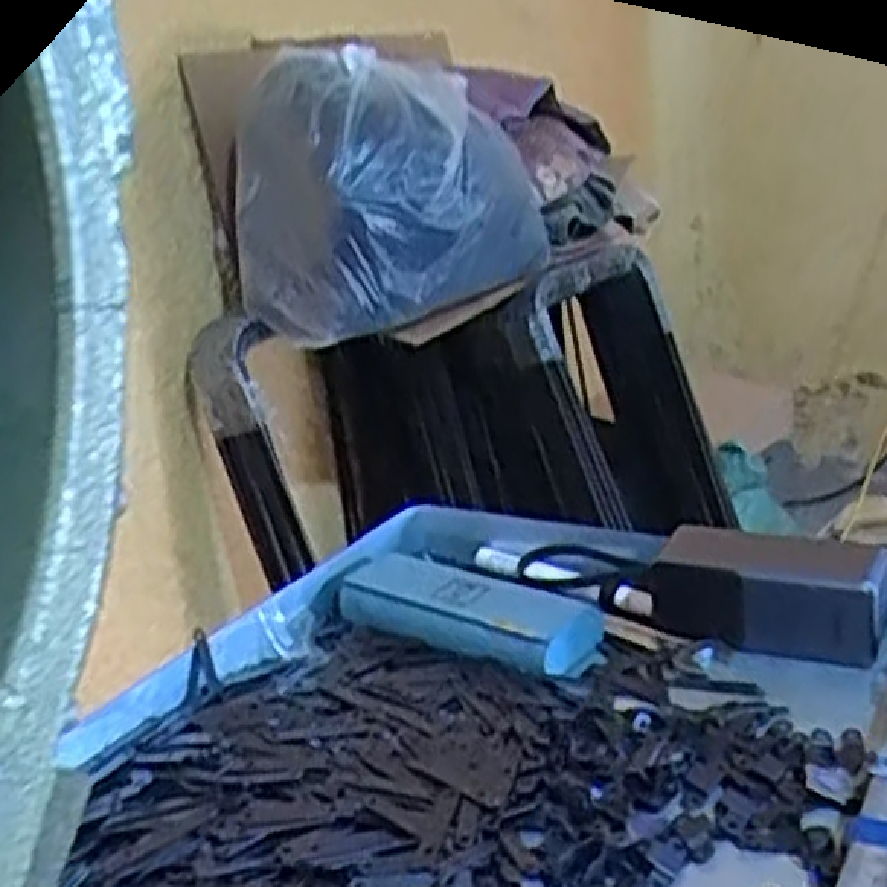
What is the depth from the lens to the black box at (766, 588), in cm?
67.3
